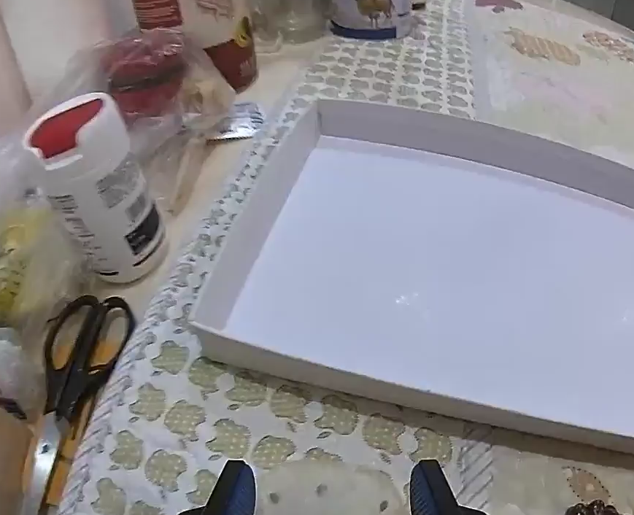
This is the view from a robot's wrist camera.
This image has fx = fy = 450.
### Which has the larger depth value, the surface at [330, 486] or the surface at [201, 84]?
The surface at [201, 84]

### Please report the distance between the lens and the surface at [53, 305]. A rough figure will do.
23 centimetres

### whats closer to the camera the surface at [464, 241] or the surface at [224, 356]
The surface at [224, 356]

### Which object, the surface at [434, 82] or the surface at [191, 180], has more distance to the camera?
The surface at [434, 82]

